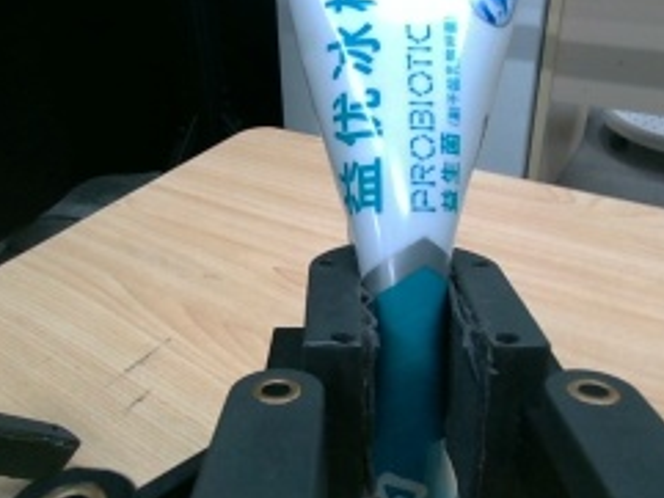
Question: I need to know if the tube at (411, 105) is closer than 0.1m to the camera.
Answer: Yes

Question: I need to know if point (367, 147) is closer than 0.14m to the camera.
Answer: Yes

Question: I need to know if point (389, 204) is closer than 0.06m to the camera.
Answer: No

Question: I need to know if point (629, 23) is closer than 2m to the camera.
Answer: Yes

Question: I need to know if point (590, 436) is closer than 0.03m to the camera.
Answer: No

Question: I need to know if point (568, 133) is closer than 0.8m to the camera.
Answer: No

